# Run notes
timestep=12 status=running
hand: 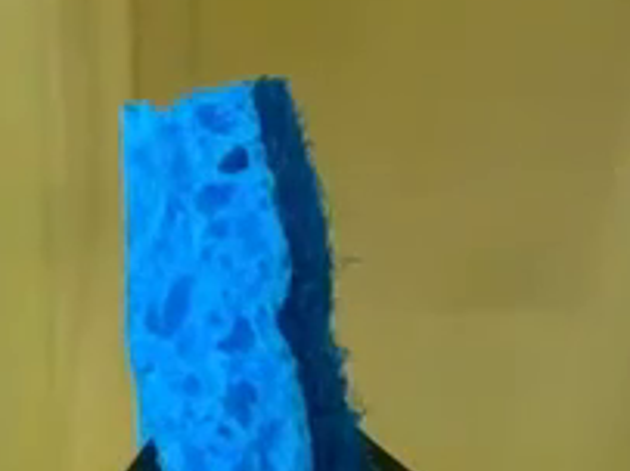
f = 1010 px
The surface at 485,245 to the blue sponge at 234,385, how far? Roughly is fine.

I get 124 mm.

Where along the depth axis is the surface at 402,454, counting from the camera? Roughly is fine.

It's 210 mm away.

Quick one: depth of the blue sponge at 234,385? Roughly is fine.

Approximately 74 mm.

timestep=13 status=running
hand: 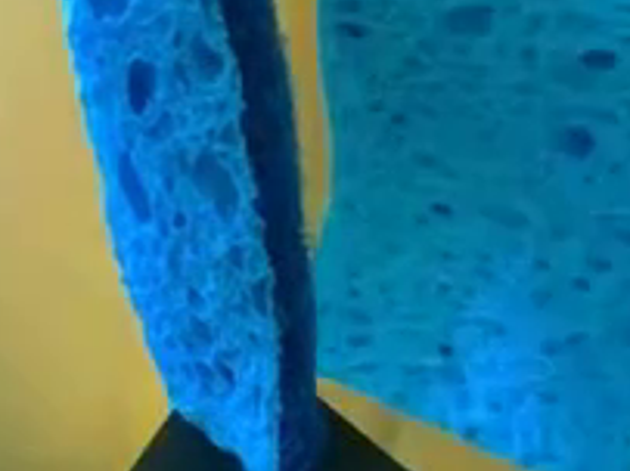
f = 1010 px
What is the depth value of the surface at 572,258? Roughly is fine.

Roughly 157 mm.

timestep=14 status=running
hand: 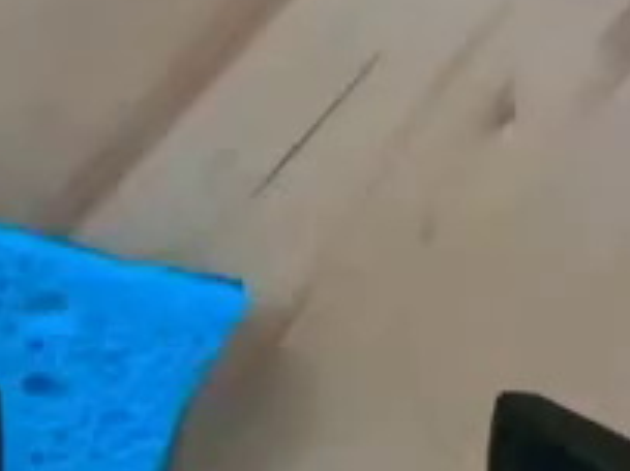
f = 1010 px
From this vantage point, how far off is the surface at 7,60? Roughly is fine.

The surface at 7,60 sits about 146 mm away.

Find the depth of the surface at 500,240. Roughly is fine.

Its depth is about 154 mm.

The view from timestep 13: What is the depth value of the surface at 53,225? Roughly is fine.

That's 174 mm.

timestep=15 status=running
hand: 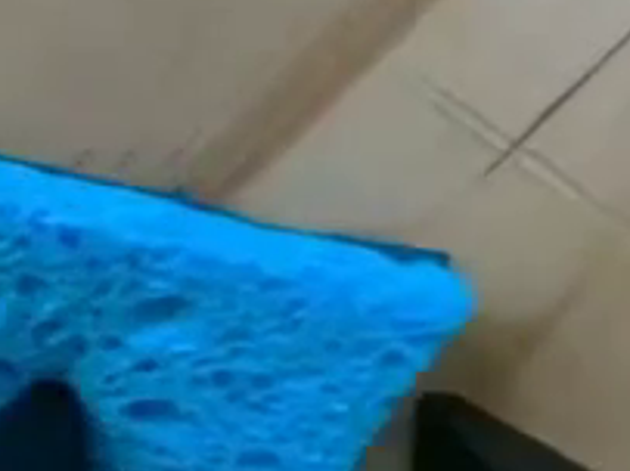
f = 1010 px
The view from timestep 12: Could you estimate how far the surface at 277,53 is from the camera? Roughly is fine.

Somewhere near 176 mm.

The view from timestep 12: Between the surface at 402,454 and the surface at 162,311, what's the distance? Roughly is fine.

It's about 140 mm.

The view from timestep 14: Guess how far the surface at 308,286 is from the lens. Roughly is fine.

I'd estimate 153 mm.

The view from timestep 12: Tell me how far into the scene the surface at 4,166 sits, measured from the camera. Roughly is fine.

It's about 182 mm away.

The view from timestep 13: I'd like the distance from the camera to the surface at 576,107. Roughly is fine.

151 mm, roughly.

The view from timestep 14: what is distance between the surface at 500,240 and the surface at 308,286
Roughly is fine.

About 29 mm.

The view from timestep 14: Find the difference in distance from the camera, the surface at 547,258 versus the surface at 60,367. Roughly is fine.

My estimate is 22 mm.

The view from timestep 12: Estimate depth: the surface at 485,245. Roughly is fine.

The depth is 192 mm.

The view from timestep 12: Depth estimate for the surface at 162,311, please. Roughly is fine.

The camera is 78 mm from the surface at 162,311.

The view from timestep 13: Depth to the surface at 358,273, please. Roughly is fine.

Depth: 169 mm.

